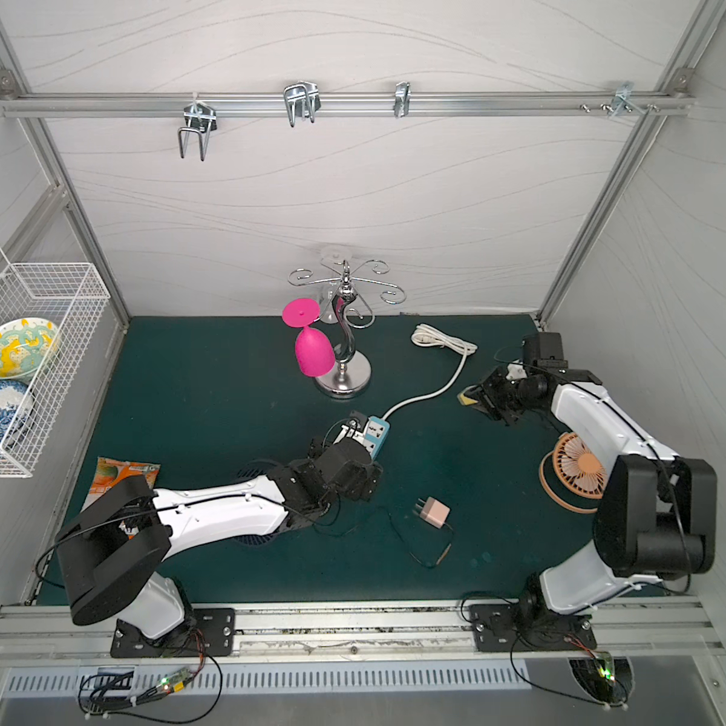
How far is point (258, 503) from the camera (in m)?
0.558
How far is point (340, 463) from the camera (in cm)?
62.3
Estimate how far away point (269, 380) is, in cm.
110.2
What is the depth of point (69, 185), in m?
0.950
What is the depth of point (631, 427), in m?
0.540
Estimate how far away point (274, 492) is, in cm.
58.9
